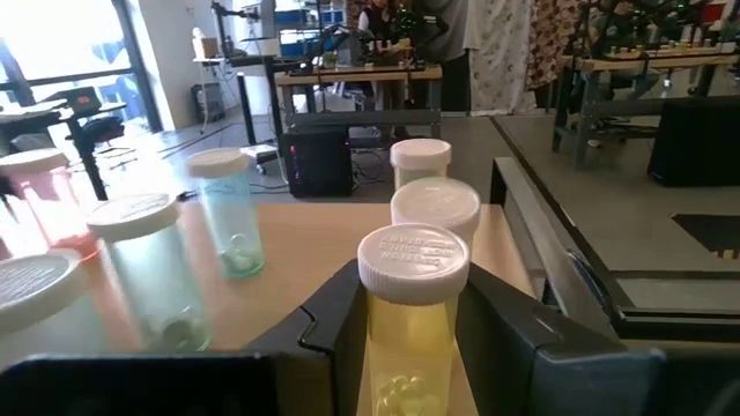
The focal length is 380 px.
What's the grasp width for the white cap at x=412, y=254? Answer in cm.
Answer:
2.4 cm
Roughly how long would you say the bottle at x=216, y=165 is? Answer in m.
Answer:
0.066 m
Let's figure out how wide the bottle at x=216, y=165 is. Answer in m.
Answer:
0.022 m
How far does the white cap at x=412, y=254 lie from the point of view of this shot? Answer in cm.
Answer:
8.6 cm
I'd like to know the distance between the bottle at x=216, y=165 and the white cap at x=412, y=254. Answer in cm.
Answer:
11.5 cm
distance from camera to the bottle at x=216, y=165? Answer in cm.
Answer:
16.4 cm
